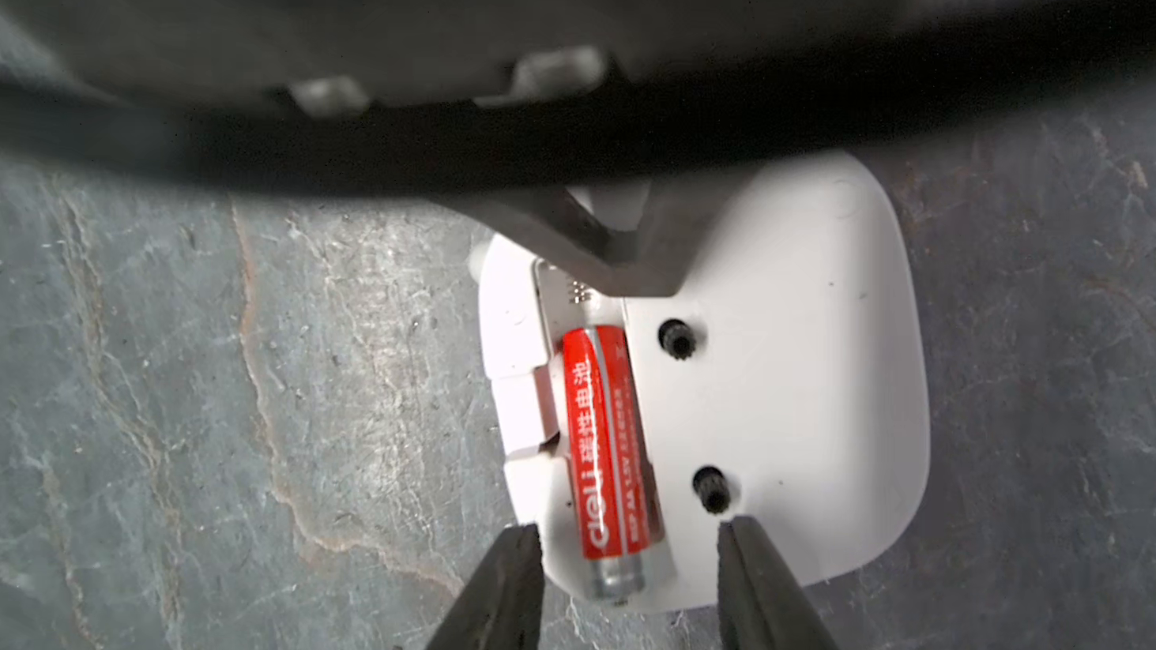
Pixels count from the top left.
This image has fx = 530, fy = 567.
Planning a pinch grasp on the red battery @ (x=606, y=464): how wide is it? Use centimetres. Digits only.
1.5
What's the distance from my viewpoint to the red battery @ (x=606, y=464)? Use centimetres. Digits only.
10.8
